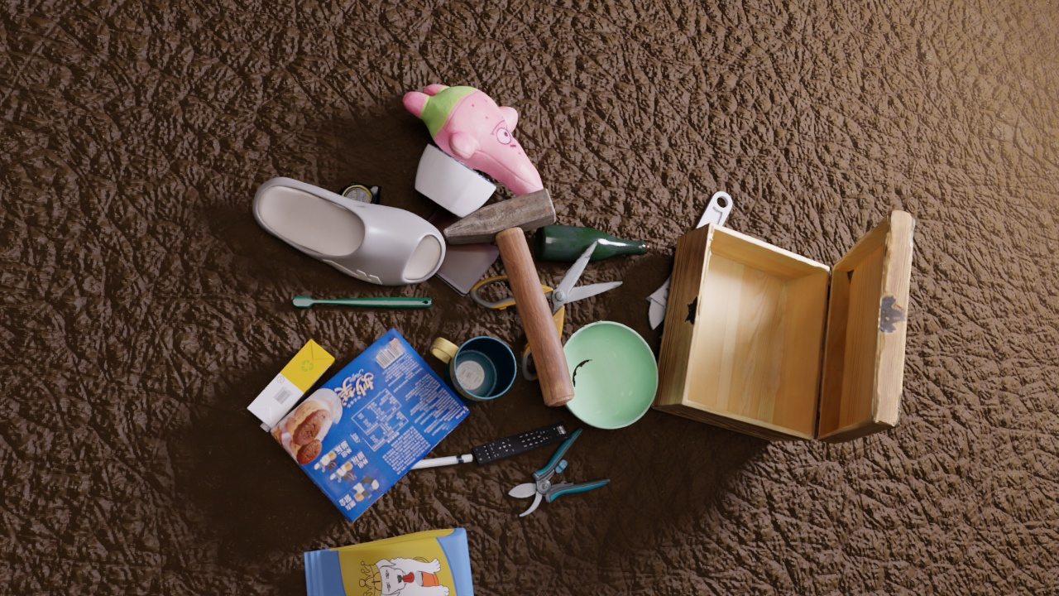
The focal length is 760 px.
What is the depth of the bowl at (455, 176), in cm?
108.0
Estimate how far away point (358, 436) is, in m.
0.957
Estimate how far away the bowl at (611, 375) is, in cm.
108.9
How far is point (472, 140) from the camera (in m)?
1.054
